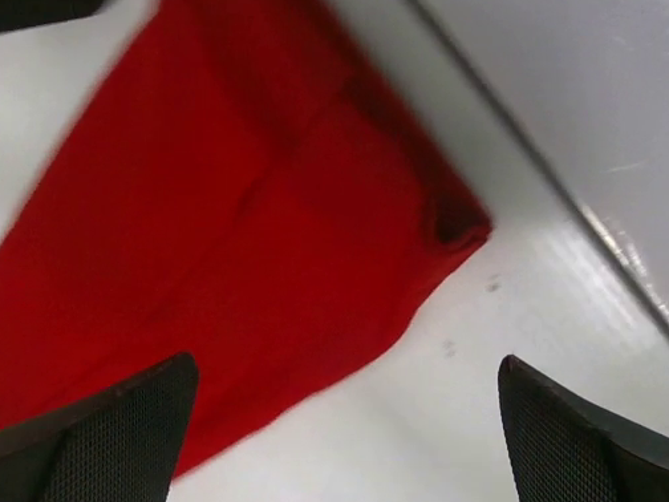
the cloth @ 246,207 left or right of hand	Left
